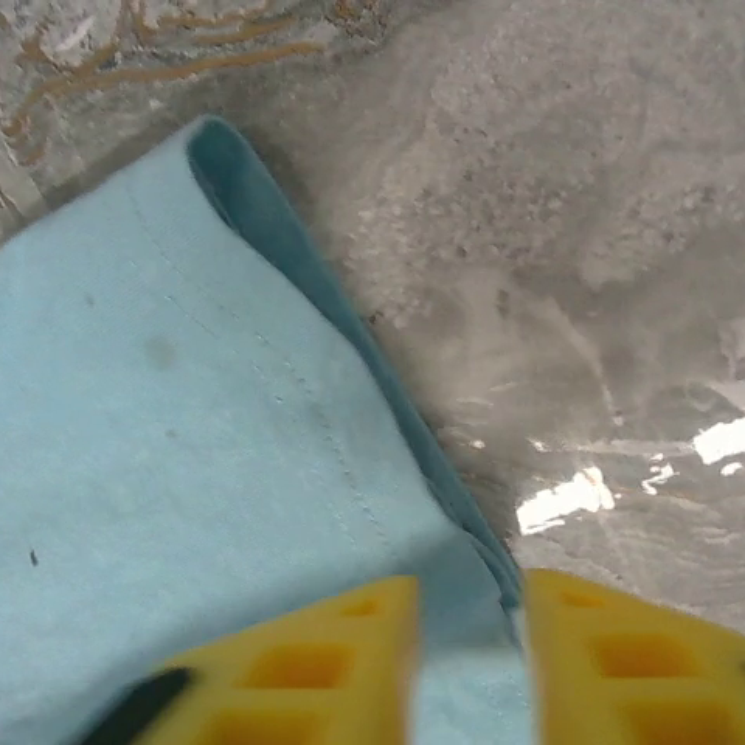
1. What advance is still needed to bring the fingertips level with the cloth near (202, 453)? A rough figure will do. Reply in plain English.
4 centimetres ahead.
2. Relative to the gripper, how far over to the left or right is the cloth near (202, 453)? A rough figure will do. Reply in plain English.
Roughly 6 centimetres left for the cloth near (202, 453).
